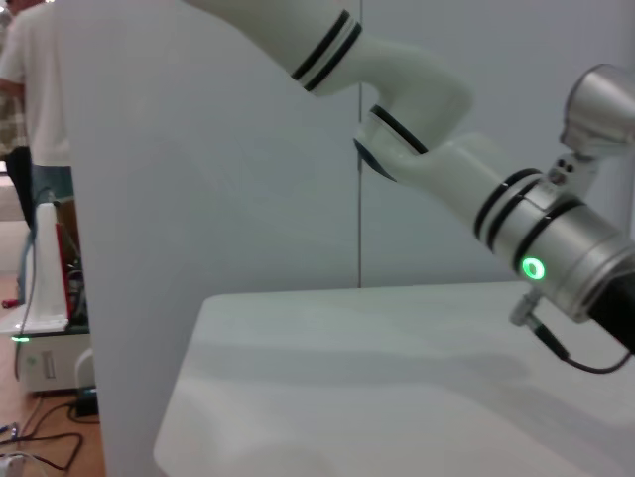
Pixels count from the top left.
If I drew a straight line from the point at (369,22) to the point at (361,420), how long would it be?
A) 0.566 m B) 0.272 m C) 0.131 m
A) 0.566 m
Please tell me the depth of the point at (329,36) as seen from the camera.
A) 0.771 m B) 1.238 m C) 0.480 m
C) 0.480 m
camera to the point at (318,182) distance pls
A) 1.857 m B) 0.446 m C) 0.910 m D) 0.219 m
C) 0.910 m
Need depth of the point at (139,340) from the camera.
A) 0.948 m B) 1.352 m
A) 0.948 m
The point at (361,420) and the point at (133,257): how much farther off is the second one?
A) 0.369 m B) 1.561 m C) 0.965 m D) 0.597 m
A) 0.369 m
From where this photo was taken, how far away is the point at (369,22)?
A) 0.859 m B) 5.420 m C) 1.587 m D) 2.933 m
A) 0.859 m
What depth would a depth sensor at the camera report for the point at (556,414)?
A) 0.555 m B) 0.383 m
A) 0.555 m
